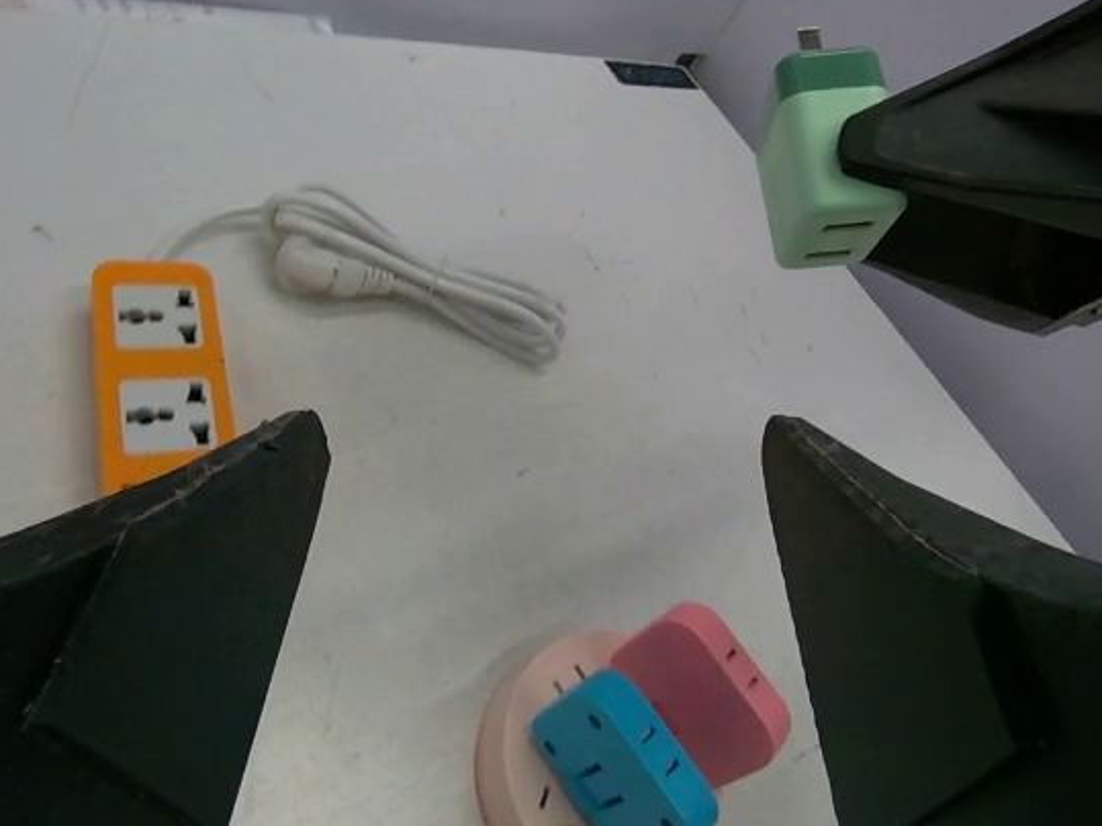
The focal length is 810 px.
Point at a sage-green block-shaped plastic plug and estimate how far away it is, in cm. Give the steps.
Location: (827, 217)
Opposite edges: (808, 51), (845, 262)
Apparent size = √((845 - 808)² + (262 - 51)²) = 214 px
Physical size ≈ 5.4 cm
Depth = focal length × physical size / apparent size = 810 × 5.4 / 214 = 20.4 cm
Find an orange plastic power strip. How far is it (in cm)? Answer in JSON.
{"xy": [160, 354], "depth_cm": 33.4}
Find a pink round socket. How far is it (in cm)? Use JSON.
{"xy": [518, 794], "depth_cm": 29.5}
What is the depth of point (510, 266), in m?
0.511
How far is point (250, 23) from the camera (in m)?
0.552
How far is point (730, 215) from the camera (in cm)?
67.3
